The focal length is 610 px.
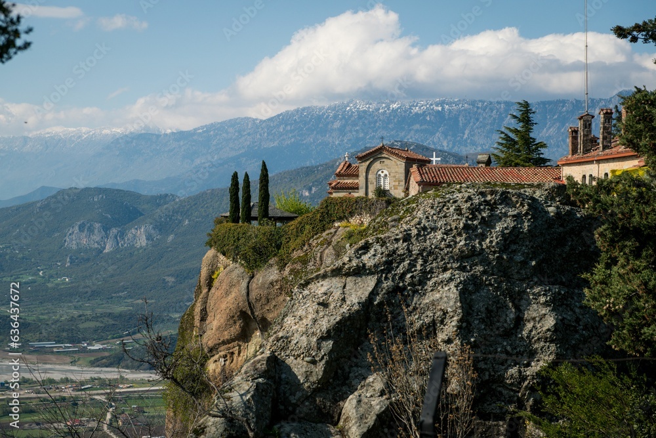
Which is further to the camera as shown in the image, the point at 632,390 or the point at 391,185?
the point at 391,185

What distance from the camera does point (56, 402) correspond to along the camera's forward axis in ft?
36.9

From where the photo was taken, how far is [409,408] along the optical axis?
39.4 feet

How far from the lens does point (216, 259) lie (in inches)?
1289

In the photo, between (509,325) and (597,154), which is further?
(597,154)

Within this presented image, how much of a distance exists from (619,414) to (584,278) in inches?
165

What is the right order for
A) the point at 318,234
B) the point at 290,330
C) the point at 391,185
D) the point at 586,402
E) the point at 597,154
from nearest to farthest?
the point at 586,402, the point at 290,330, the point at 318,234, the point at 597,154, the point at 391,185

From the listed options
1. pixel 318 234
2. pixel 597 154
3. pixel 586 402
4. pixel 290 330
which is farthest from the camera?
pixel 597 154

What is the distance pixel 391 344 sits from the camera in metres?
14.0

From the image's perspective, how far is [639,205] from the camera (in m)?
14.8

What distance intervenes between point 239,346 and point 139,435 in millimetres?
13989

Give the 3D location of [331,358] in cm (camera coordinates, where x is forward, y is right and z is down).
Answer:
(1392, 8, 318)

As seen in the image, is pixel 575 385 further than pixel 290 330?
No

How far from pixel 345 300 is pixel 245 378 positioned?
297cm

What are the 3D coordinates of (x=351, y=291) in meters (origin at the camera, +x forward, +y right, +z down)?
(14.59, 0.56, 1.75)

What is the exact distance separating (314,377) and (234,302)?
13673mm

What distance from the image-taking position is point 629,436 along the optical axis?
38.8 feet

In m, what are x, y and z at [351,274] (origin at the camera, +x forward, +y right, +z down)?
(14.92, 0.57, 1.37)

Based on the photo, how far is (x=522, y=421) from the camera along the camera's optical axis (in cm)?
1375

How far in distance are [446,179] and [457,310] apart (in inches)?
851

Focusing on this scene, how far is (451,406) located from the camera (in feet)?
40.8

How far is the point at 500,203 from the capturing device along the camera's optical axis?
15.5 m

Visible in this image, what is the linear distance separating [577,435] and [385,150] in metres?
35.5
